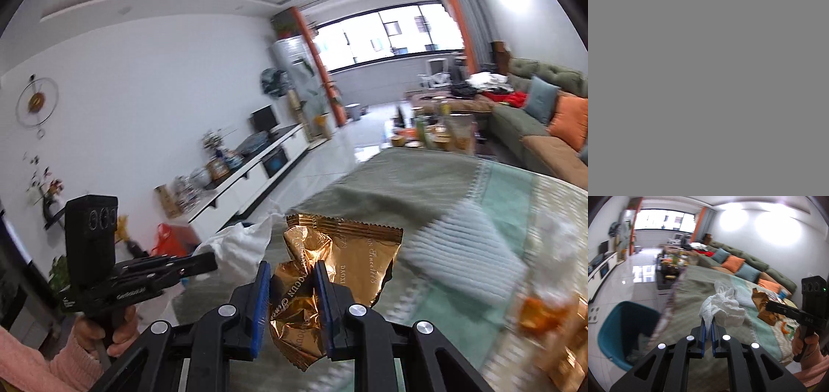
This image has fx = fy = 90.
> Tell me the distance between the camera and the crumpled white tissue @ x=722, y=307.
Options: 8cm | 13cm | 5cm | 20cm
13cm
> Tell me the distance between the camera and the cloth-covered counter @ x=693, y=280.
Options: 7cm | 29cm | 59cm | 14cm
29cm
> Tell me the distance between the camera and the point at x=661, y=239.
Options: 319cm | 638cm | 451cm
319cm
> Tell me the distance between the camera and the point at x=735, y=224.
Options: 326cm | 208cm
208cm
> Tell me the distance between the camera and the point at x=723, y=219.
Options: 114cm | 243cm
243cm
> Tell me the distance between the camera and the point at x=746, y=279.
Options: 156cm | 240cm
156cm
> Estimate depth: the point at x=712, y=361.
Options: 12cm | 22cm
12cm
